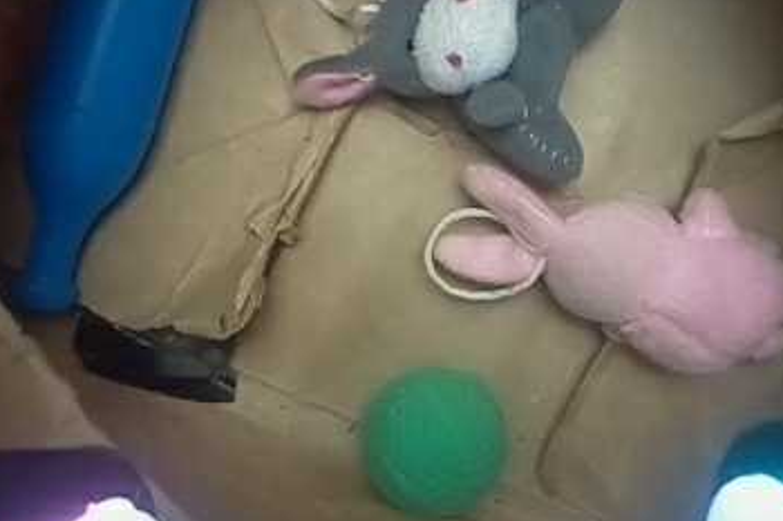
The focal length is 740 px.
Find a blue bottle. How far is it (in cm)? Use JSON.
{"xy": [108, 65], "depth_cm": 19.5}
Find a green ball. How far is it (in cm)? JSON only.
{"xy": [435, 439], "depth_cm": 19.6}
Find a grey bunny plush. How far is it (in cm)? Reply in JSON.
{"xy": [477, 43], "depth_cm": 17.4}
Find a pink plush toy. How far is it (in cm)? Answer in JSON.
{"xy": [676, 278], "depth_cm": 18.7}
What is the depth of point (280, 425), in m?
0.222
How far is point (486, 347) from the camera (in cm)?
22.4
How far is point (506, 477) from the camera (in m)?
0.222
